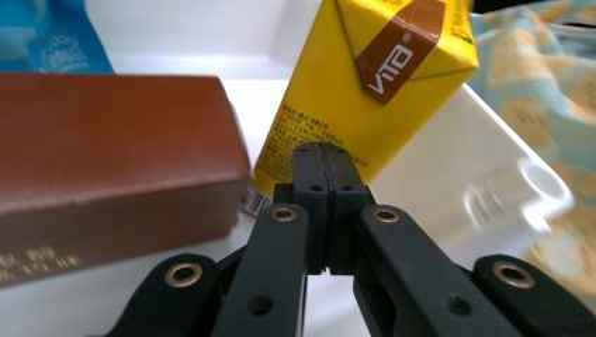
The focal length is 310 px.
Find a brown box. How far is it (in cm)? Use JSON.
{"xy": [111, 162], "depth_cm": 8.7}
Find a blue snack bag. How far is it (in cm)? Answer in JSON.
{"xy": [42, 35], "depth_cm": 11.7}
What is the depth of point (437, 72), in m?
0.08
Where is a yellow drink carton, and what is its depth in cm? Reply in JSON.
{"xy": [366, 90], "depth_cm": 8.6}
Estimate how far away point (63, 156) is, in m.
0.08
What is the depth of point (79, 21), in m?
0.13
